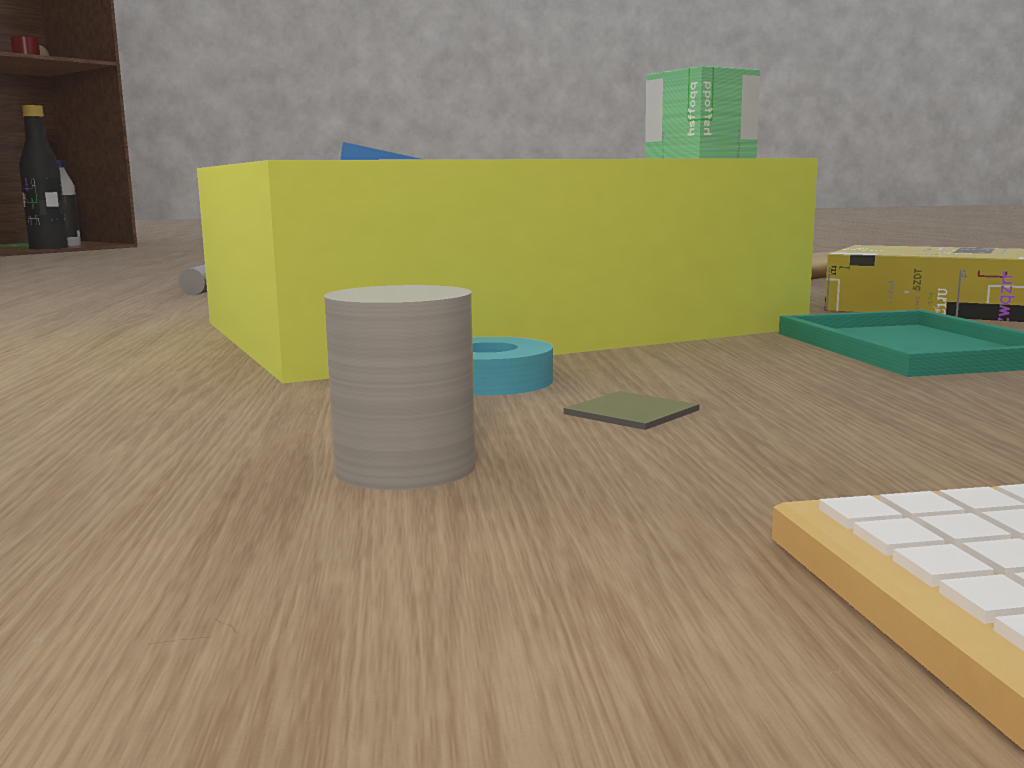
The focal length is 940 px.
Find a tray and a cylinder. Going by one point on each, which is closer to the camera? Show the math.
Tray: at (911, 337), depth ~ 61.8 cm
Cylinder: at (401, 385), depth ~ 32.9 cm
Depths: 32.9 < 61.8
Closer to the camera: cylinder
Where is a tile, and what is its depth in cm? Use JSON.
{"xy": [631, 409], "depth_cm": 43.6}
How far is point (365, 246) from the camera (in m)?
0.524
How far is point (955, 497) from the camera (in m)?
0.271
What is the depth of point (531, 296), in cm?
57.6
